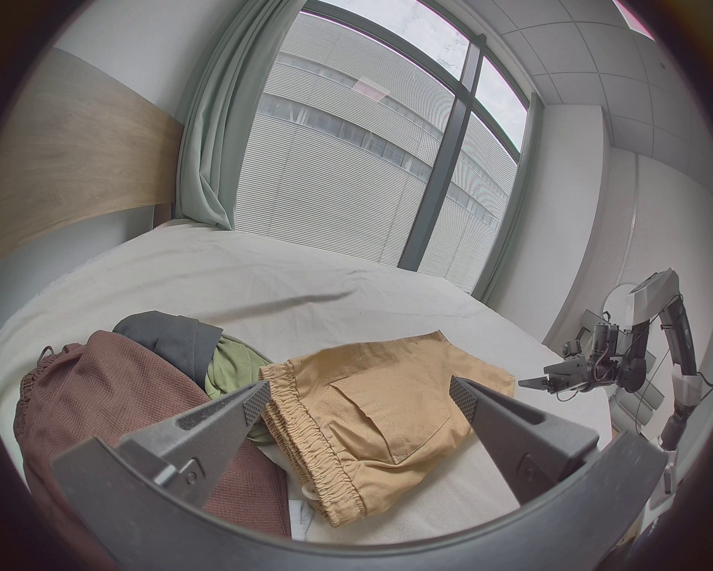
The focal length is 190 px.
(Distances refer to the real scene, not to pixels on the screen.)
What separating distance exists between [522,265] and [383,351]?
2.03 metres

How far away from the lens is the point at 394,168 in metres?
1.16

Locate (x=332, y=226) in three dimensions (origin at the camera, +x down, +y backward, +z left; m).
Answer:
(-0.373, -1.172, 0.148)

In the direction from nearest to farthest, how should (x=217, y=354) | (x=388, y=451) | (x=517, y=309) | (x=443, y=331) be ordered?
(x=388, y=451)
(x=217, y=354)
(x=443, y=331)
(x=517, y=309)

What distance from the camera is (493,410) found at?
55 millimetres

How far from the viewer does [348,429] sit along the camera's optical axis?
0.488 ft

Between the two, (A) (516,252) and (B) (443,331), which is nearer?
(B) (443,331)

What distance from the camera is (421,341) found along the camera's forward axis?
0.45 meters

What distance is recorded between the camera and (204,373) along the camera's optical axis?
162 mm

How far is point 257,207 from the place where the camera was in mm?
952

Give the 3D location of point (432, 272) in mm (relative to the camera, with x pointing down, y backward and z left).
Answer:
(-119, -1560, -650)

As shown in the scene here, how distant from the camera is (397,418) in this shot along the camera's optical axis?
0.17 meters

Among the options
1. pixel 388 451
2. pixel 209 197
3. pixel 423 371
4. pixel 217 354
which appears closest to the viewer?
pixel 388 451

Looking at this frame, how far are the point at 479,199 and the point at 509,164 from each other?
679 mm

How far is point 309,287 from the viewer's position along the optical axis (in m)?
0.54

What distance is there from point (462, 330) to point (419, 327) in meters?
0.21

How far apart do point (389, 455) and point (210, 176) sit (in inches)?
44.16

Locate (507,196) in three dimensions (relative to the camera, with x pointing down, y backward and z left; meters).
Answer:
(-0.934, -1.553, -1.564)

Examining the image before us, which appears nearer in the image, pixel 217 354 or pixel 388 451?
pixel 388 451

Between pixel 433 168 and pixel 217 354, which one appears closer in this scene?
pixel 217 354

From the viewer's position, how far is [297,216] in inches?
41.98

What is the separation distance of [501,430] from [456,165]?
165.9cm

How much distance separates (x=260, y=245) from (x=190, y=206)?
0.43m
